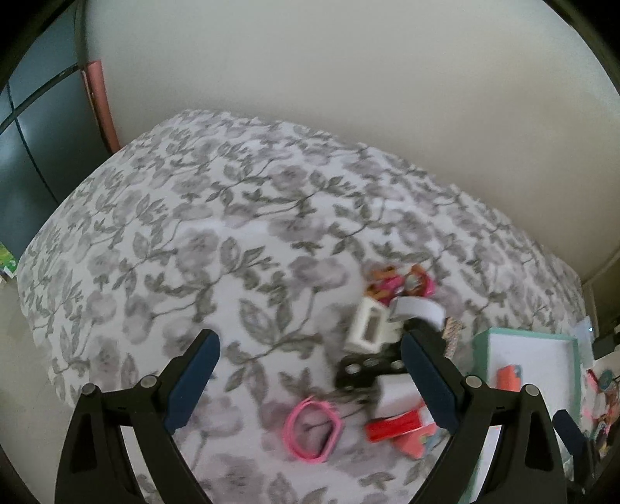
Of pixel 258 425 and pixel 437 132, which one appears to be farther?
pixel 437 132

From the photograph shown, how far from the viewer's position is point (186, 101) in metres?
0.56

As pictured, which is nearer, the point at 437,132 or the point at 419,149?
the point at 437,132

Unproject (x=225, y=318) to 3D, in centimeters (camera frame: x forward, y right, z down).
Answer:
(23.9, -8.9, 5.5)

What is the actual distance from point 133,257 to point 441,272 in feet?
1.40

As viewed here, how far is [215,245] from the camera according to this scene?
28.7 cm

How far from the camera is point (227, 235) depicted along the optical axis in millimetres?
298

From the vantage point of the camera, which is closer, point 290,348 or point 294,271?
point 290,348

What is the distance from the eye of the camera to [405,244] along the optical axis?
1.014 ft

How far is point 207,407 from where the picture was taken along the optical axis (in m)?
0.19

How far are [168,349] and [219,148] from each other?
38.8 cm

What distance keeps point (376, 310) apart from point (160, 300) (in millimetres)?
244

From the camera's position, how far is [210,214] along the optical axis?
1.039 feet

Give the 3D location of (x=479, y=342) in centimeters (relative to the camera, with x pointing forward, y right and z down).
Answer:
(22.4, 20.7, 9.2)

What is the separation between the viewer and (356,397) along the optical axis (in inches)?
8.06

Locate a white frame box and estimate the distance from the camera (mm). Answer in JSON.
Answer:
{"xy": [367, 328], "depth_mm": 219}

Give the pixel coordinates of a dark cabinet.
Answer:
[35, 147]

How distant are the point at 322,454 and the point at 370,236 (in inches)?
10.44

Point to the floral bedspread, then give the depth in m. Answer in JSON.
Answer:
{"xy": [163, 233], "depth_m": 0.293}

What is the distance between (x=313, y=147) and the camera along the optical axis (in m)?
0.43
